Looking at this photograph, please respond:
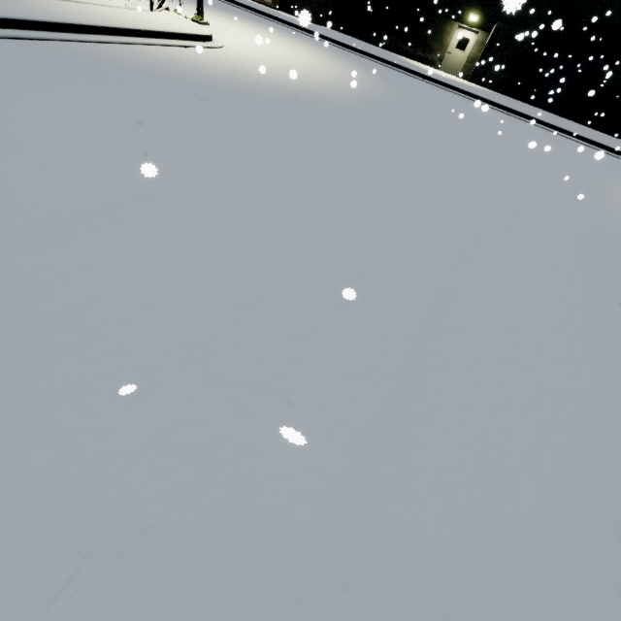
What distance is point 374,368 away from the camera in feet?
9.61

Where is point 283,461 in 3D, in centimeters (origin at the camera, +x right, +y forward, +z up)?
(-19, 216, -105)

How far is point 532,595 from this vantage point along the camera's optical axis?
1.97 m

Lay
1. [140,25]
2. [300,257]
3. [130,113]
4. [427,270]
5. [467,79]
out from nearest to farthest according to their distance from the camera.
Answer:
1. [300,257]
2. [427,270]
3. [130,113]
4. [140,25]
5. [467,79]

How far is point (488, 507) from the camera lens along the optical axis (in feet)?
7.49

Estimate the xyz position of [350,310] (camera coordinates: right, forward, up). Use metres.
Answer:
(0.44, 3.36, -0.01)

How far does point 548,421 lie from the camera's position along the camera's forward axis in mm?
2965

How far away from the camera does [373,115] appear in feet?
31.2

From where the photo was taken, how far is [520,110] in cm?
1719

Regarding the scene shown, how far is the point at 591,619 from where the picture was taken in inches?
77.5

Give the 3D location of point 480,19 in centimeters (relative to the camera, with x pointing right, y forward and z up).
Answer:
(1107, 2019, 1889)

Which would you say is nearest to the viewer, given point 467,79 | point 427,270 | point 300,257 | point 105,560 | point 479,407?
point 105,560

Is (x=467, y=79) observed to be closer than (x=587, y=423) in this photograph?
No

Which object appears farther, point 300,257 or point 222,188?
point 222,188

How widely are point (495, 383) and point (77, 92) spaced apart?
796 cm

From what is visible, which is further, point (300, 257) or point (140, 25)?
point (140, 25)

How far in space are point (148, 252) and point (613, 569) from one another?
4670 millimetres

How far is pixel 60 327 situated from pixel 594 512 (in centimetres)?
446

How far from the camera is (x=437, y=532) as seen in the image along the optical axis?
2.09 metres

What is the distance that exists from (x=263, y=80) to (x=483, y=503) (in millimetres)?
11214

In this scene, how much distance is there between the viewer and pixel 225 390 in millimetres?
2426

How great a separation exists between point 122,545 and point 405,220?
514 centimetres

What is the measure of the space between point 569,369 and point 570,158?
13343 millimetres
